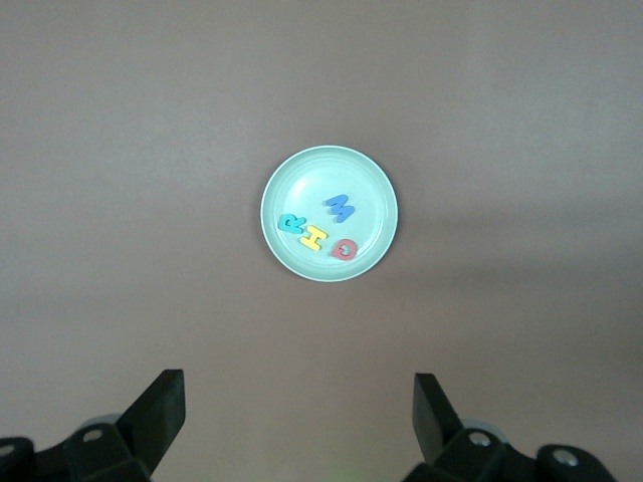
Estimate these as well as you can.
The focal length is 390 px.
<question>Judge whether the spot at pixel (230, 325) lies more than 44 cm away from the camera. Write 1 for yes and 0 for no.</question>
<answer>1</answer>
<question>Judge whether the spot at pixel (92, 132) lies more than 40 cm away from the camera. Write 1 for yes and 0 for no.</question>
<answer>1</answer>
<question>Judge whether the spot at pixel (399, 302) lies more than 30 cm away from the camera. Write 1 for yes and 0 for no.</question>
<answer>1</answer>
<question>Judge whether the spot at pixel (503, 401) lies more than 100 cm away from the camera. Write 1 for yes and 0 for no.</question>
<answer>0</answer>
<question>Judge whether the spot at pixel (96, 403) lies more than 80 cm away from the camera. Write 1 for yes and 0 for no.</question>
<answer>0</answer>
